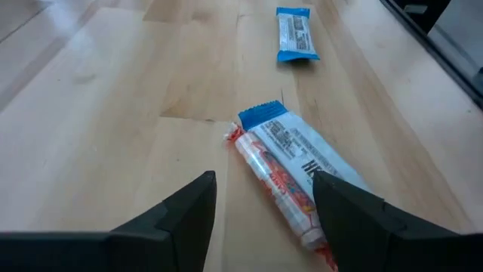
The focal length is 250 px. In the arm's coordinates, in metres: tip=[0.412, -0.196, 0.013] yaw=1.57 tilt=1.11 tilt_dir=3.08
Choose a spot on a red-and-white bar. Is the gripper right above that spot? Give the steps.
Red-and-white bar: pixel (275, 181)
Where the gripper would land: (263, 189)
Gap right in the image: about 0.005 m
Gap up in the image: about 0.003 m
Image right, in the arm's axes = (cos(yaw), sin(yaw)) = (cos(1.57), sin(1.57)) = (0.001, 1.000)
Image up, in the arm's axes = (-sin(yaw), cos(yaw)) = (-1.000, 0.001)
Move = gap right * image right + gap up * image up = 0.005 * (0.001, 1.000) + 0.003 * (-1.000, 0.001) = (-0.003, 0.005) m
New position = tip + move = (0.412, -0.196) + (-0.003, 0.005) = (0.409, -0.191) m
Length of the move = sqrt((-0.003)^2 + 0.005^2) = 0.006 m
Lined up (within 0.02 m)? 0.006 < 0.02, so yes
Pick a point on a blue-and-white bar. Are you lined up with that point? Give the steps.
Blue-and-white bar: pixel (303, 151)
Where the gripper would land: (263, 189)
Gap right in the image: about 0.021 m
Gap up in the image: about 0.021 m
Image right, in the arm's axes = (cos(yaw), sin(yaw)) = (cos(1.57), sin(1.57)) = (0.001, 1.000)
Image up, in the arm's axes = (-sin(yaw), cos(yaw)) = (-1.000, 0.001)
Move = gap right * image right + gap up * image up = 0.021 * (0.001, 1.000) + 0.021 * (-1.000, 0.001) = (-0.021, 0.021) m
New position = tip + move = (0.412, -0.196) + (-0.021, 0.021) = (0.391, -0.175) m
Length of the move = sqrt((-0.021)^2 + 0.021^2) = 0.030 m
Lined up (within 0.02 m)? 0.030 >= 0.02, so no
